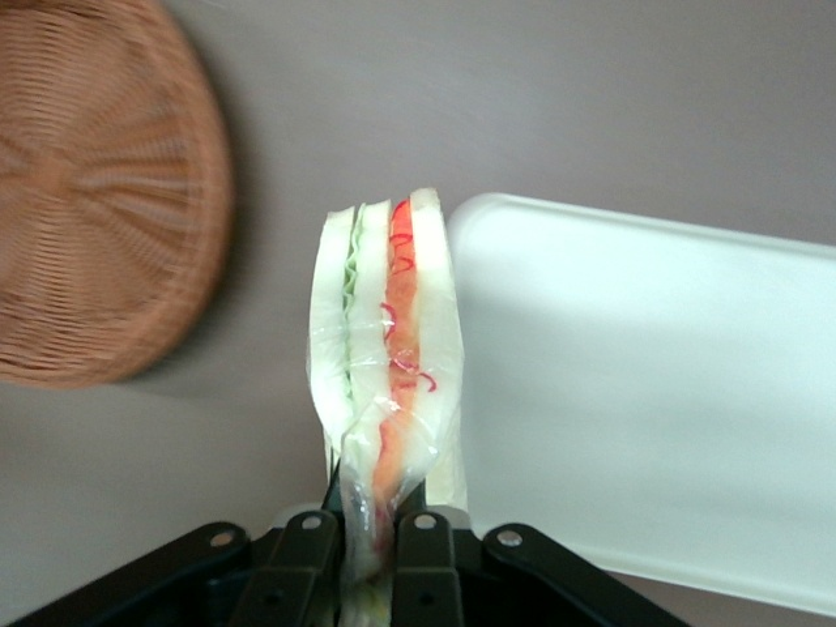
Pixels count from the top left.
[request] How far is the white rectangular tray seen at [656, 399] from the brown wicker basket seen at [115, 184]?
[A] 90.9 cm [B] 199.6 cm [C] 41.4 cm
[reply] C
